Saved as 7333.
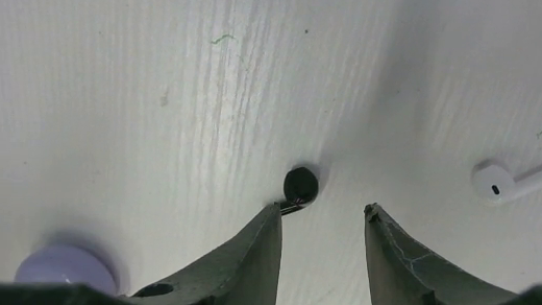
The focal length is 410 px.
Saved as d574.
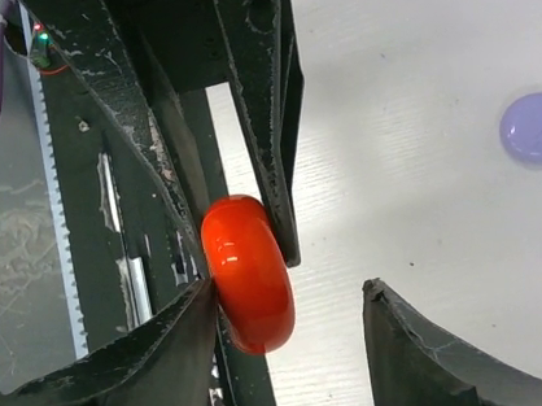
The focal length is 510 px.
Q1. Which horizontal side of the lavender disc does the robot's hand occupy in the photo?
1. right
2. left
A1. 2.

